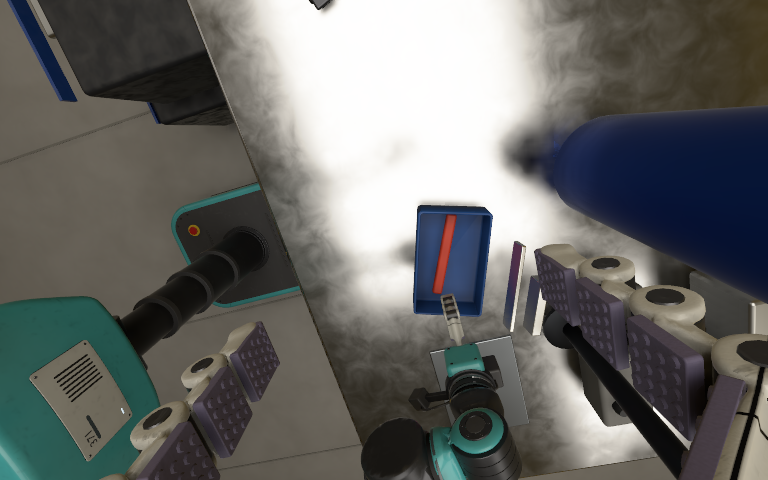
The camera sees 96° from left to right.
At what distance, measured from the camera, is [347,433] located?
6.587 ft

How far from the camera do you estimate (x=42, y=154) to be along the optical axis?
1.598 m

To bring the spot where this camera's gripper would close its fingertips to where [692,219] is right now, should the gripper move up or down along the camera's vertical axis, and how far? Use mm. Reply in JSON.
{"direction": "up", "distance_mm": 50}

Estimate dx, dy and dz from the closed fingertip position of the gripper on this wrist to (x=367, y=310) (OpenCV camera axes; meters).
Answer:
(-0.044, 0.132, 0.646)

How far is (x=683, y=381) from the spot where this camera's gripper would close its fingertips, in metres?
0.093

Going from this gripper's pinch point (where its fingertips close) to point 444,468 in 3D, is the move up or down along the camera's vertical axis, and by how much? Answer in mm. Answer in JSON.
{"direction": "down", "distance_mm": 221}

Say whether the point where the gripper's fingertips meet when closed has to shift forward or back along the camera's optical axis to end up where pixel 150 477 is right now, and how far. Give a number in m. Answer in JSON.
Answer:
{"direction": "back", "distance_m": 0.065}

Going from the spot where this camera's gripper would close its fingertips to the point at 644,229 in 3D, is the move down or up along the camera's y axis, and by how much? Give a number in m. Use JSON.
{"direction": "up", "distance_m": 0.042}

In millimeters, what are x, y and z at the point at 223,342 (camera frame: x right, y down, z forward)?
(-860, 549, 1862)

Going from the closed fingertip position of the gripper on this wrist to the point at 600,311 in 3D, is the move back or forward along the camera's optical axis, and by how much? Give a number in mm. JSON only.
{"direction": "back", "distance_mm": 48}

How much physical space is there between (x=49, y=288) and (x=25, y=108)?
89.7 cm

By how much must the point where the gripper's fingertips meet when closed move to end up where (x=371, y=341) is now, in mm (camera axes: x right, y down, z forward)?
(-36, 210, 671)

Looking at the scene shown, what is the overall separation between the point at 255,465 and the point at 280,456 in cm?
18.3

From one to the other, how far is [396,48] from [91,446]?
866 mm

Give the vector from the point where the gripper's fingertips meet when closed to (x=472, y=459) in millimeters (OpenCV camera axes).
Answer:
(87, 202, 219)

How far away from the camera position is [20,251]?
5.776 feet

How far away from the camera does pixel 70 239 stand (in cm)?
172.4

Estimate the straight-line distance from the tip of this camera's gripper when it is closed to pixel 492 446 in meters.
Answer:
0.307

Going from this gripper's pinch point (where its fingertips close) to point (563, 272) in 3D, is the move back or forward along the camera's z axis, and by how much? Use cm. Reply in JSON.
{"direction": "back", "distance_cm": 3.1}

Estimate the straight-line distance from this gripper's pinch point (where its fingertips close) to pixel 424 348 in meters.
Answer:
0.711
